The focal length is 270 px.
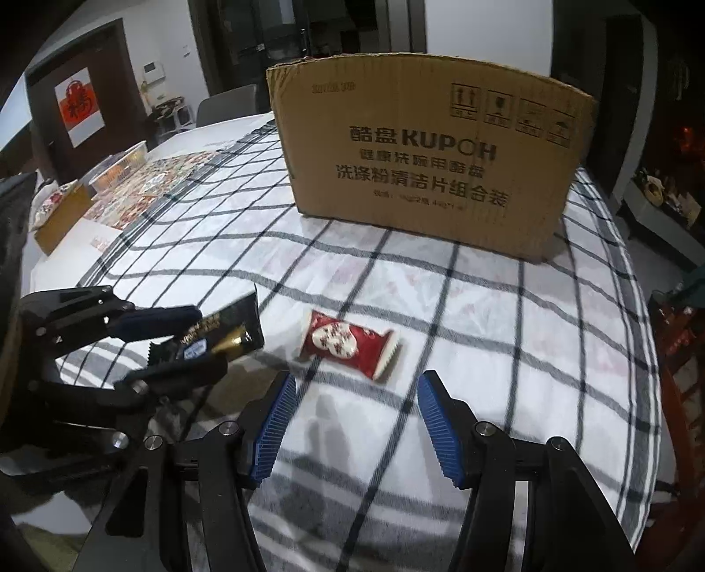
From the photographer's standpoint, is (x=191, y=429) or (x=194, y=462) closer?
(x=194, y=462)

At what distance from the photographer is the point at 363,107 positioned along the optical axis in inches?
5.85

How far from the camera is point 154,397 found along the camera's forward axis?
0.292 ft

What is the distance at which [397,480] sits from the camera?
0.120m

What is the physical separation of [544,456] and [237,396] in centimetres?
16.6

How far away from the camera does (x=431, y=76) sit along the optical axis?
116 mm

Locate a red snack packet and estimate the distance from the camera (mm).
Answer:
(350,343), 151 mm

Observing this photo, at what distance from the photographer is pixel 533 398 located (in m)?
0.135

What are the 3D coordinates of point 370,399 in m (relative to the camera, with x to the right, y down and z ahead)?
(0.008, 0.055, 0.150)

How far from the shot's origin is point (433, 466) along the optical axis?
12.2cm

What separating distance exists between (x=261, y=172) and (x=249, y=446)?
0.381 meters

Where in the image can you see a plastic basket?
(119,165)

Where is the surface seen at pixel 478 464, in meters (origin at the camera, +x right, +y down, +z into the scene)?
(0.035, 0.047, 0.063)

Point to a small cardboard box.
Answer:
(62, 216)

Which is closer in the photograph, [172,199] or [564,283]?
[564,283]

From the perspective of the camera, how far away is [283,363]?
16.8 centimetres

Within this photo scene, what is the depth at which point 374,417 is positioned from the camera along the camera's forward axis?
143 millimetres

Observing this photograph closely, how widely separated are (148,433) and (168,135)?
2422 millimetres

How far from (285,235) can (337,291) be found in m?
0.091

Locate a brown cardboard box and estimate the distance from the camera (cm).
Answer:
(423, 163), 17.0 cm

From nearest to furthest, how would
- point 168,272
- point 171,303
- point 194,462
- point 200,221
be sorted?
1. point 194,462
2. point 171,303
3. point 168,272
4. point 200,221
